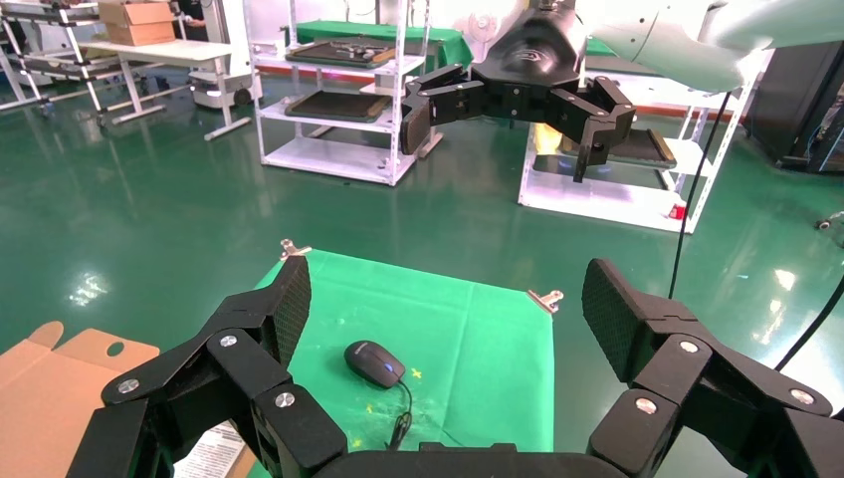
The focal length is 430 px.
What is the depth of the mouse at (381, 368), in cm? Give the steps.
Physical size ≈ 9.5 cm
Opposite edges: (348, 346), (399, 380)
Size in the image = √((399 - 348)² + (380 - 346)²) = 61 px
Distance = focal length · physical size / size in the image = 430 · 9.5 / 61 = 67.0 cm
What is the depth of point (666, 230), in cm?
234.8
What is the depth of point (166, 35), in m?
3.20
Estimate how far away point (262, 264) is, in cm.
199.6
